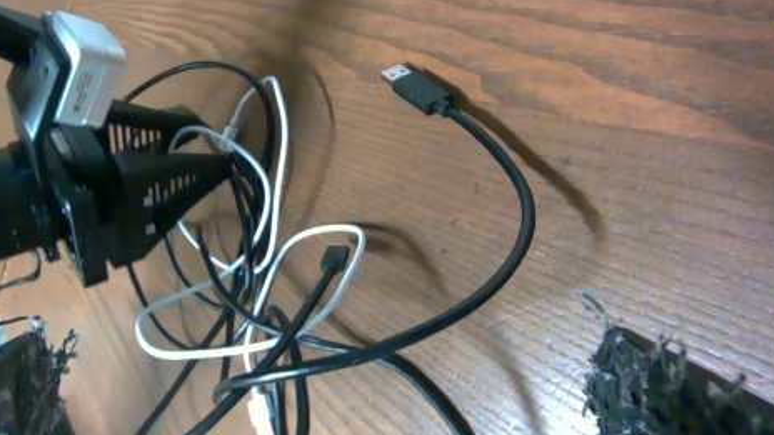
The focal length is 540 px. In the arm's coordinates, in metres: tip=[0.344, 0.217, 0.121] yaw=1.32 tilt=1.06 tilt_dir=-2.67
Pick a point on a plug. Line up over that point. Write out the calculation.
Plug: at (417, 87)
Going straight down, the gripper lands at: (615, 365)
Error right in the image: about -0.066 m
Error up in the image: about 0.121 m
Image right, in the arm's axes = (cos(yaw), sin(yaw)) = (cos(1.32), sin(1.32)) = (0.248, 0.969)
Image up, in the arm's axes = (-sin(yaw), cos(yaw)) = (-0.969, 0.248)
Move = error right * image right + error up * image up = -0.066 * (0.248, 0.969) + 0.121 * (-0.969, 0.248) = (-0.134, -0.034) m
Goal = tip + move = (0.344, 0.217) + (-0.134, -0.034) = (0.210, 0.183) m
Length of the move = sqrt((-0.134)^2 + (-0.034)^2) = 0.138 m
Lined up already (within 0.02 m)? 0.138 >= 0.02, so no
